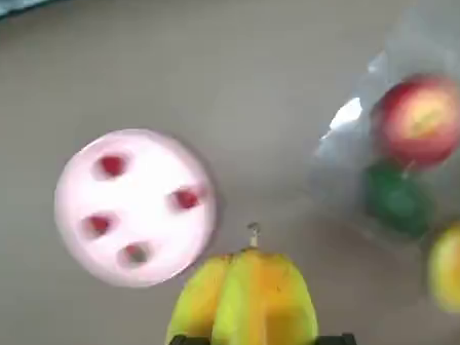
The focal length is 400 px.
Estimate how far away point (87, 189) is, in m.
0.524
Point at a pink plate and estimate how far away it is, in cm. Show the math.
Location: (135, 205)
Opposite edges: (100, 138), (170, 276)
Size in pixels = √((170 − 100)² + (276 − 138)²) = 155 px
True size ≈ 20.2 cm
Depth = focal length × true size ÷ size in pixels = 400 × 20.2 ÷ 155 = 52.1 cm
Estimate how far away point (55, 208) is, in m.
0.543
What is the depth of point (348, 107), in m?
0.486
